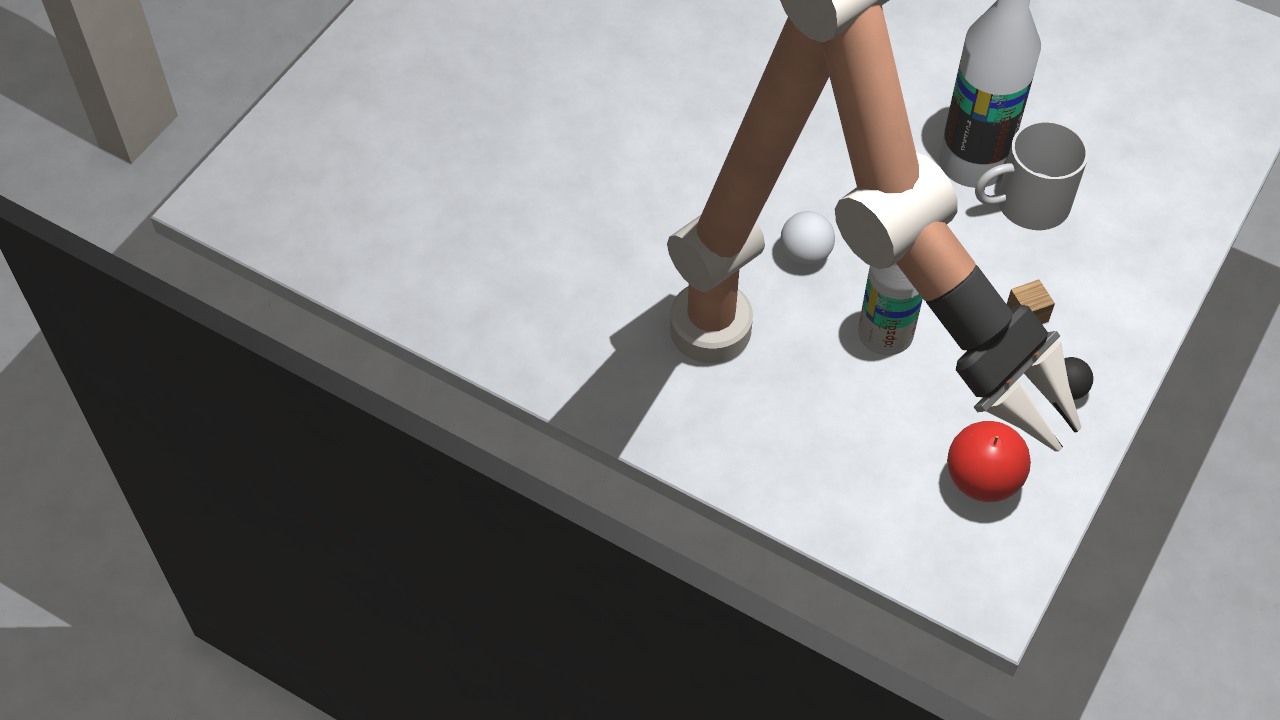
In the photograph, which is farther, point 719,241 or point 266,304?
point 266,304

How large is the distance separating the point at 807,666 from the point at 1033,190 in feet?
2.103

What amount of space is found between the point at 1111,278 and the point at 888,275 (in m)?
0.297

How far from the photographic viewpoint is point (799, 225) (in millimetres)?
1822

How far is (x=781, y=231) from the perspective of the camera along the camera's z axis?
1.844 m

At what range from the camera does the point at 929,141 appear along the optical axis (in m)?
1.954

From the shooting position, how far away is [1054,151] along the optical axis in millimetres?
1889

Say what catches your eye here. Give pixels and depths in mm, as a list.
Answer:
- bottle [888,311]: 1736 mm
- mug [1032,190]: 1837 mm

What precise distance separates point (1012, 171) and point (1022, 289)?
12.9 cm

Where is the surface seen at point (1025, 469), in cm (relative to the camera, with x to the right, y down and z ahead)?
(36.3, 10.3, 166.7)

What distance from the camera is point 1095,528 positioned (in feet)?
8.398

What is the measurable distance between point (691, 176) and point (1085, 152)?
0.416 meters

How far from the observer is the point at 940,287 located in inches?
52.99

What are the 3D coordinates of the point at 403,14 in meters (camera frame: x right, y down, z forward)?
(-0.275, -0.401, 2.057)

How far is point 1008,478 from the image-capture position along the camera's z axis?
1656mm

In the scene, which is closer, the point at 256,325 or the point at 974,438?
the point at 974,438

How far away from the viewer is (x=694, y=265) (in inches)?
65.83

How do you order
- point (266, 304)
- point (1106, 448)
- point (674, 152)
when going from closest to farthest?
point (1106, 448) < point (674, 152) < point (266, 304)
